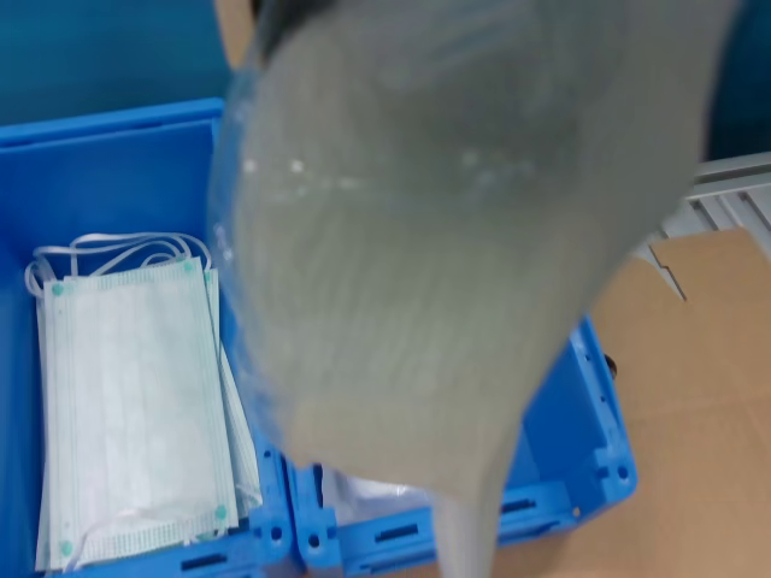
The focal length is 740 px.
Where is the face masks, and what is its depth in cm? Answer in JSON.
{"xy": [133, 396], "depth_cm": 43.2}
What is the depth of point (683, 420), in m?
0.47
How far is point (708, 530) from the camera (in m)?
0.42
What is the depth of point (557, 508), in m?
0.37
